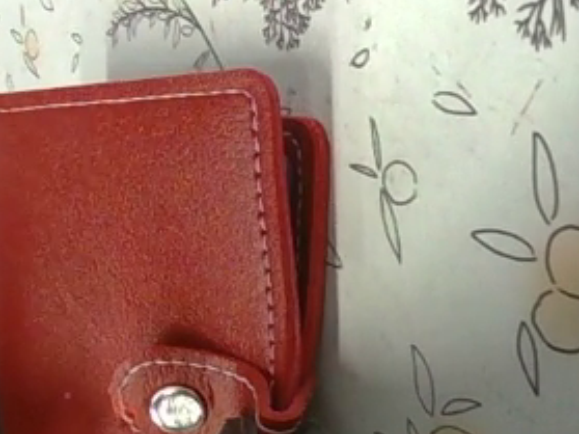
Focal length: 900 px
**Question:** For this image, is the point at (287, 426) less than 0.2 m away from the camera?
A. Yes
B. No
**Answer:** A. Yes

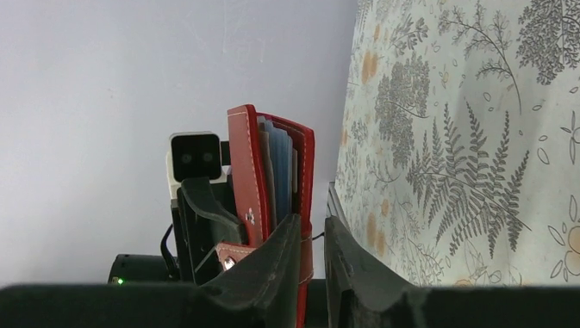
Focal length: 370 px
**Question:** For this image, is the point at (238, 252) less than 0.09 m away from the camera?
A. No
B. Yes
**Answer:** A. No

